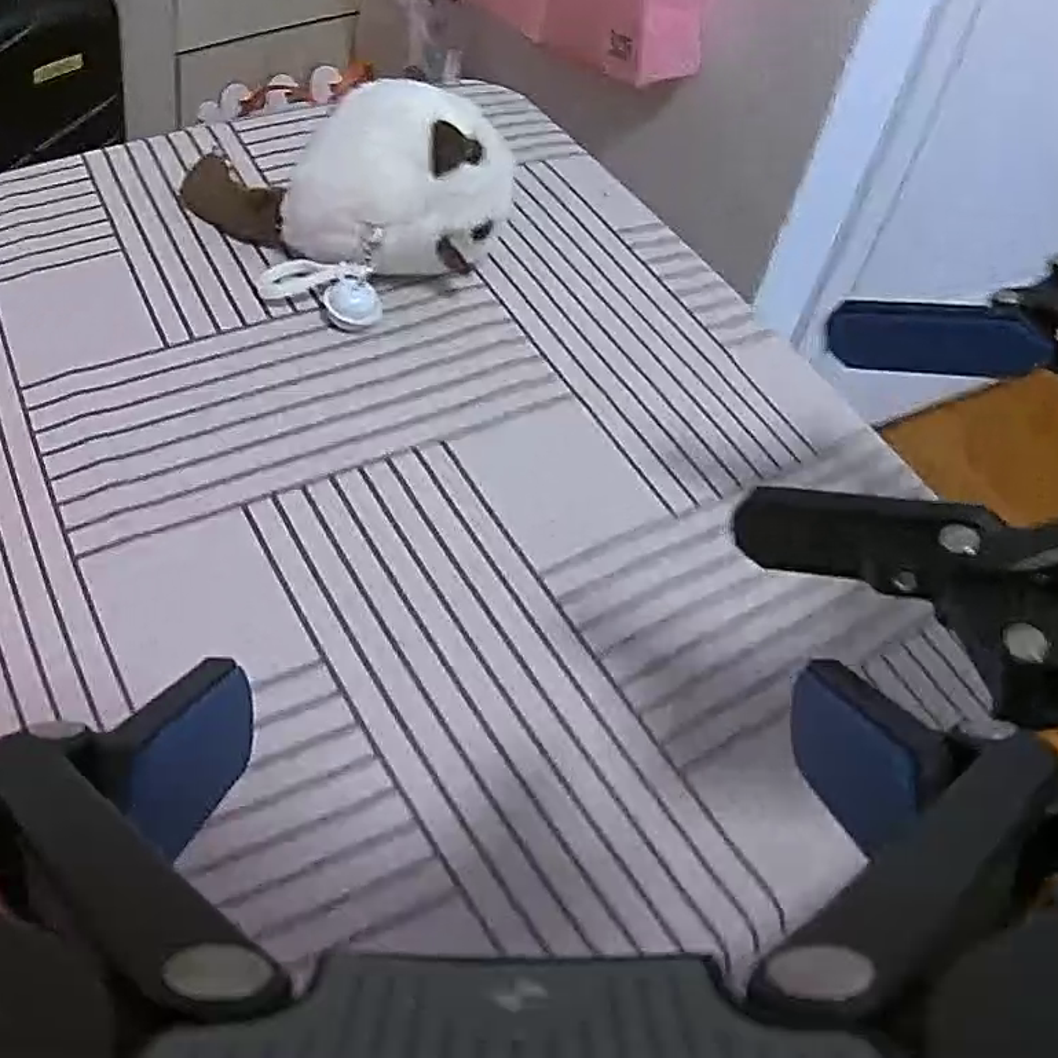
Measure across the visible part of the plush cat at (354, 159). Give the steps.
Physical size ≈ 6.7 cm
Opposite edges: (332, 262), (371, 83)
Size in the image = √((371 − 332)² + (262 − 83)²) = 183 px
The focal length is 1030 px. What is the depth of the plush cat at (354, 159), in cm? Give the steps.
Distance from the camera = focal length × physical size ÷ size in the image = 1030 × 6.7 ÷ 183 = 37.7 cm
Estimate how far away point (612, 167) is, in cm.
109.6
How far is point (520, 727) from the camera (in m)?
0.278
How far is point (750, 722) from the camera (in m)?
0.291
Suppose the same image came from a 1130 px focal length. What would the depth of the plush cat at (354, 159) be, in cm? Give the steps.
Distance from the camera = focal length × physical size ÷ size in the image = 1130 × 6.7 ÷ 183 = 41.4 cm
